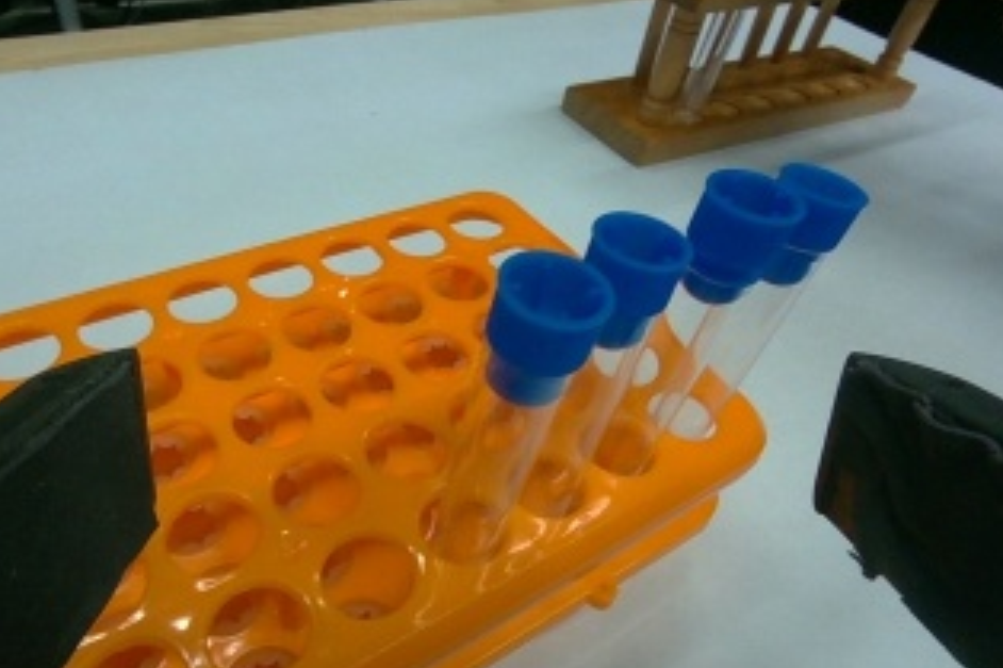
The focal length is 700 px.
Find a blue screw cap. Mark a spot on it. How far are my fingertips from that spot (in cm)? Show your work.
Where the fingertips would meet: at (477, 399), depth ≈ 11.4 cm
Blue screw cap: at (749, 212), depth ≈ 11.8 cm
Ahead = object depth - fingertip depth = 11.8 - 11.4 = 0.4 cm
Right of the fingertips ≈ 4.7 cm
Down from the fingertips ≈ -3.2 cm
Straight-line distance = √(ahead² + right² + down²) = √(0.4² + 4.7² + (-3.2)²) = 5.7 cm
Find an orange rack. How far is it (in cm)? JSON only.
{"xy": [289, 624], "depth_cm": 12.9}
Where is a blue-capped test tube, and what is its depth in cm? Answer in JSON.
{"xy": [551, 295], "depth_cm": 9.7}
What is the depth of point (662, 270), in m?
0.11
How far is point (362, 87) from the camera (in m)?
0.40
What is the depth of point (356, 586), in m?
0.14
